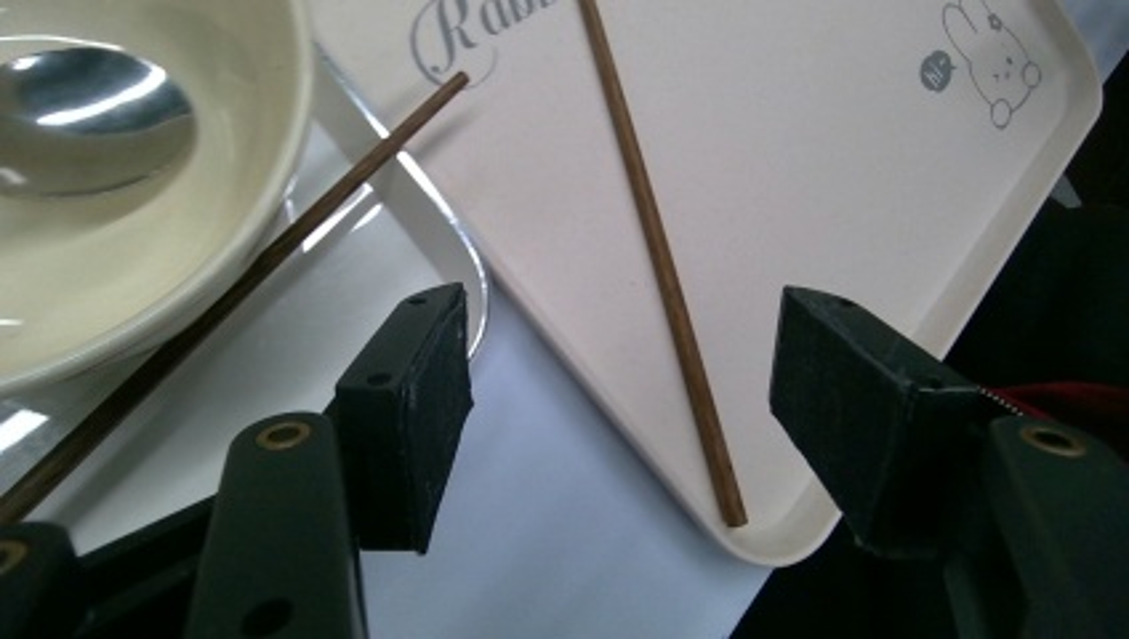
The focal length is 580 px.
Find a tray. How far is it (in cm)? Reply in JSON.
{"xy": [392, 248], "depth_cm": 17.5}
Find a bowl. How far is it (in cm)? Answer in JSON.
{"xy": [118, 264], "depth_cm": 14.0}
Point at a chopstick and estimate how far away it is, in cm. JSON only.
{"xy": [97, 427], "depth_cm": 13.5}
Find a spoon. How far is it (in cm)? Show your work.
Pixel: (97, 110)
Endpoints: (97, 49), (97, 193)
Apparent span = 193 - 49 = 144 px
True span ≈ 3.3 cm
Distance from the camera = focal length × true span / apparent span = 580 × 3.3 / 144 = 13.3 cm
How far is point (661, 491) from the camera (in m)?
0.196
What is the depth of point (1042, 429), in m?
0.067
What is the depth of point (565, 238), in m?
0.197
